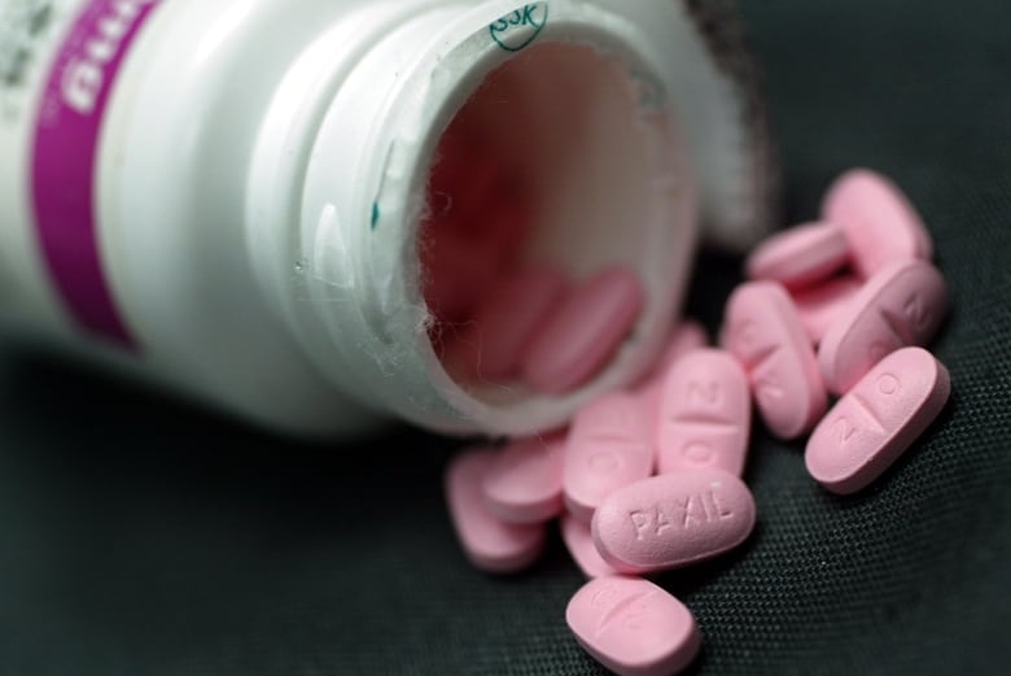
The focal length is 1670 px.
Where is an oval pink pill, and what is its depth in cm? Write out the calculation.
Location: (673, 520)
Edge pixels: (594, 539), (753, 501)
Apparent size = √((753 - 594)² + (539 - 501)²) = 163 px
Physical size ≈ 1.1 cm
Depth = focal length × physical size / apparent size = 1670 × 1.1 / 163 = 11.3 cm
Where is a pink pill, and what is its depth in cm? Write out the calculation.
Location: (775, 357)
Edge pixels: (748, 283), (804, 432)
Apparent size = √((804 - 748)² + (432 - 283)²) = 159 px
Physical size ≈ 1.2 cm
Depth = focal length × physical size / apparent size = 1670 × 1.2 / 159 = 12.6 cm
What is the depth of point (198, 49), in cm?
11.9
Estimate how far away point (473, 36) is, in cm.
11.3
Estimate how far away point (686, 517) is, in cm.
11.6
